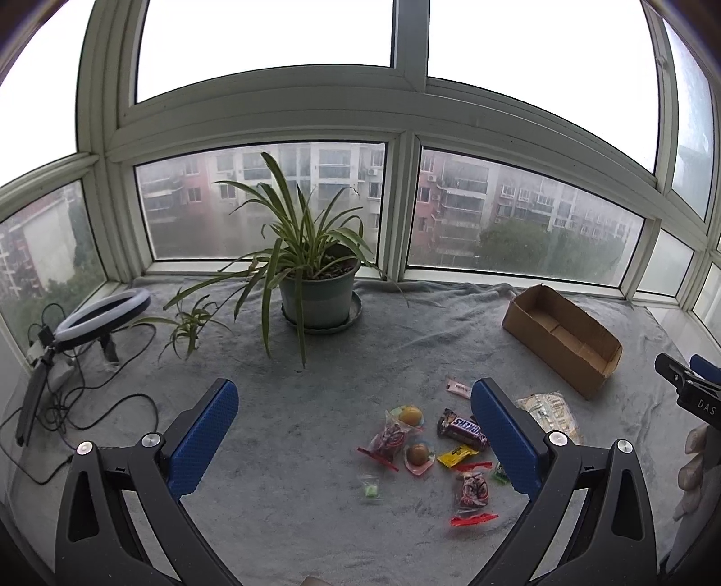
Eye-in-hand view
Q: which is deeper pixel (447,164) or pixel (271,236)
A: pixel (271,236)
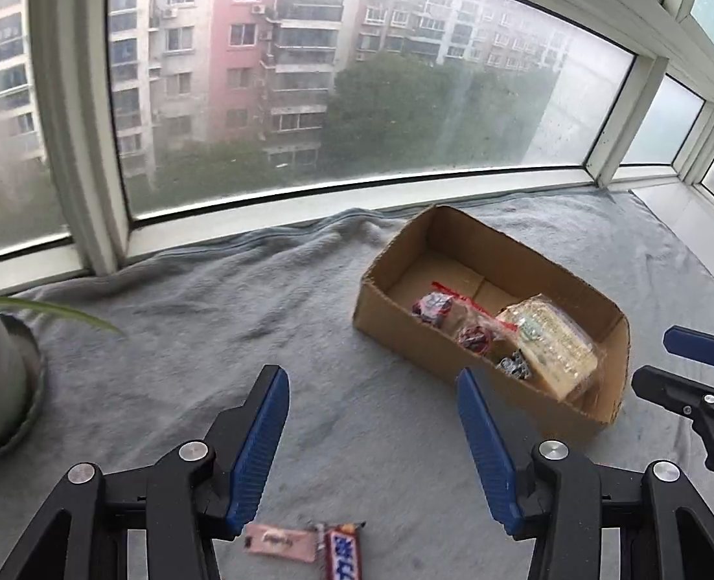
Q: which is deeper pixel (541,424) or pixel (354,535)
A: pixel (541,424)
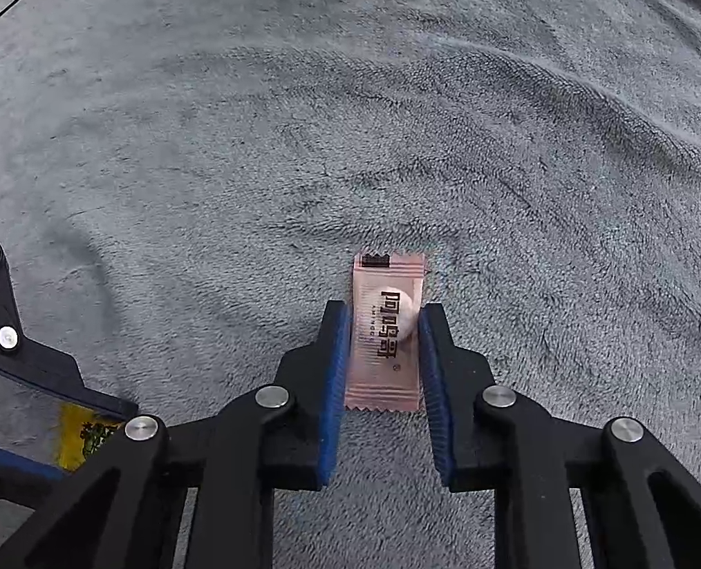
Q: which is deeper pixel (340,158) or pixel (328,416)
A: pixel (340,158)
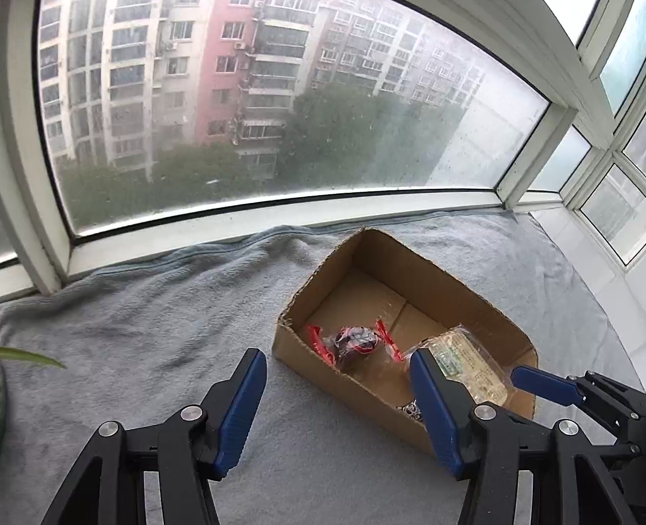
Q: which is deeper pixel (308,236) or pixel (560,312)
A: pixel (560,312)
